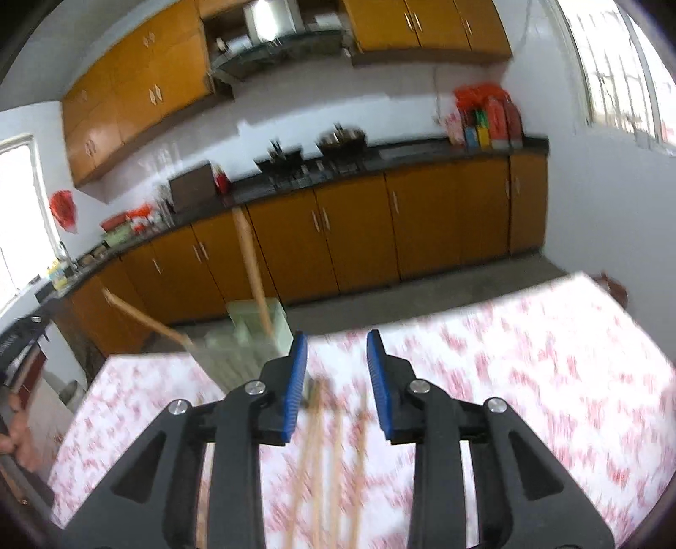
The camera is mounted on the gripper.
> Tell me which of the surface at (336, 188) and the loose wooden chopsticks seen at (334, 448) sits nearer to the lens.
the loose wooden chopsticks seen at (334, 448)
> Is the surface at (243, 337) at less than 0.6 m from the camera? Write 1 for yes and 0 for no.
1
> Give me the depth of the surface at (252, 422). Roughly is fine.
about 0.07 m
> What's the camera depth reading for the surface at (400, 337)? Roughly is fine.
about 0.41 m
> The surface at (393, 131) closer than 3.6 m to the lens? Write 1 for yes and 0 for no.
1
